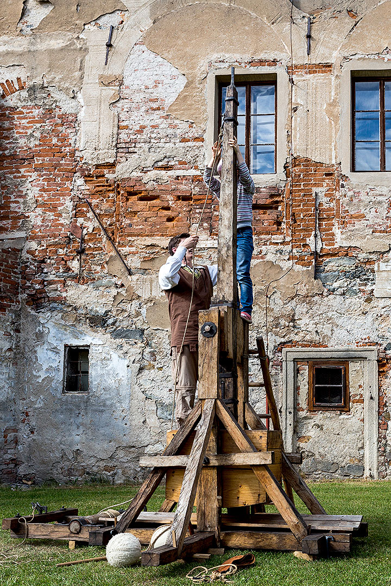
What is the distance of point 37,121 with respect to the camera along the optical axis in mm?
9766

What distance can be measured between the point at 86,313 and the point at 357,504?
15.1 feet

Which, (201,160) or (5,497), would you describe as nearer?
(5,497)

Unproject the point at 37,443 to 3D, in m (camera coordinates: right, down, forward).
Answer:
(-2.17, 2.06, 9.18)

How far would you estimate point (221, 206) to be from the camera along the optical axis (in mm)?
5074

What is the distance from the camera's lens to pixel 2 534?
504 centimetres

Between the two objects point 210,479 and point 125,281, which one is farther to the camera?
point 125,281

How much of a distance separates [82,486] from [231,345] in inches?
188

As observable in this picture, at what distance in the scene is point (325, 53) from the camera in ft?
30.1

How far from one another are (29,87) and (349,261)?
5279mm

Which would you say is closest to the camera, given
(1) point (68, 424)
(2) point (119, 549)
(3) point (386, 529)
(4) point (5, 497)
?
(2) point (119, 549)

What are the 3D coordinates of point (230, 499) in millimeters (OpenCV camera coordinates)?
(237, 1401, 4543)

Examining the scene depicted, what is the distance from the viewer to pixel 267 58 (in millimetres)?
9289

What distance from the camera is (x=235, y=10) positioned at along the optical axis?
9.42 m

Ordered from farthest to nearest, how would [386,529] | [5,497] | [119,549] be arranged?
[5,497]
[386,529]
[119,549]

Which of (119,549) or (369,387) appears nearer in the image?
(119,549)

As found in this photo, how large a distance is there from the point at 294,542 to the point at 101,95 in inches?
286

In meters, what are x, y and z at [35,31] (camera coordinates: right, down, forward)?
(-2.38, -3.90, 9.97)

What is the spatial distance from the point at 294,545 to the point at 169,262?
8.05 feet

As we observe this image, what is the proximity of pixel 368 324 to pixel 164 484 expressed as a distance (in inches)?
130

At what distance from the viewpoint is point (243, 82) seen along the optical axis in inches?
372

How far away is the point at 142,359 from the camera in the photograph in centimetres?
906

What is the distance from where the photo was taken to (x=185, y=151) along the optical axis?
9.34 m
